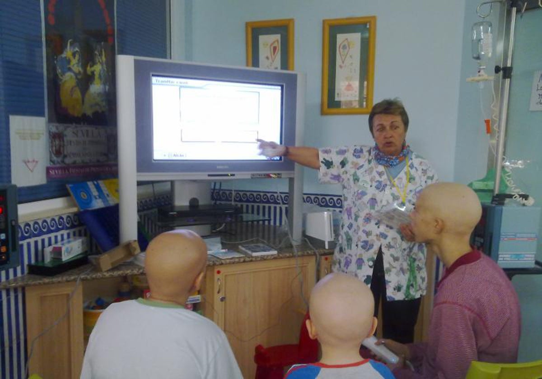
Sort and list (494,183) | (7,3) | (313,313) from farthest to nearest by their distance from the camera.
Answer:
(494,183) → (7,3) → (313,313)

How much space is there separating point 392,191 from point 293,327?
845 mm

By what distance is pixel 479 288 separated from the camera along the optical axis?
1.23 m

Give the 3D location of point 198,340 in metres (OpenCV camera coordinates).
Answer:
(-0.17, 0.35, 1.06)

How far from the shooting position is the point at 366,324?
1019 millimetres

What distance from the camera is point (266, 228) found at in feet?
8.95

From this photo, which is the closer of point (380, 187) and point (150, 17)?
point (380, 187)

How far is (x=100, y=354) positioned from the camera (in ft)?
3.42

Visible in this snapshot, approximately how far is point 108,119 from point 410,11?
179 cm

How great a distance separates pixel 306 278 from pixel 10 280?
129 cm

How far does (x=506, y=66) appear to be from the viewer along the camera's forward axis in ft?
6.83

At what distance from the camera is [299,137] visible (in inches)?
91.8

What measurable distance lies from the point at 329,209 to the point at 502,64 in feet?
4.03

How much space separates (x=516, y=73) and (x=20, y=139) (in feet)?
7.84

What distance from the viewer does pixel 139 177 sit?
203cm

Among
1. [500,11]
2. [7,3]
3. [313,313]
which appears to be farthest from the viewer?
[500,11]

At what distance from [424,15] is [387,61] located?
32 cm

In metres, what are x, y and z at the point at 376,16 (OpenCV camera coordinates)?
(0.62, -1.01, 2.64)

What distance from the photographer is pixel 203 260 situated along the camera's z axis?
3.94 feet

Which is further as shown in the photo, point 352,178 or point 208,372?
point 352,178

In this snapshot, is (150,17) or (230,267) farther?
(150,17)

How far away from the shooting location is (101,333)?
105cm

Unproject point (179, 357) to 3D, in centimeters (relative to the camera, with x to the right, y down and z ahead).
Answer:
(-21, 38, 102)
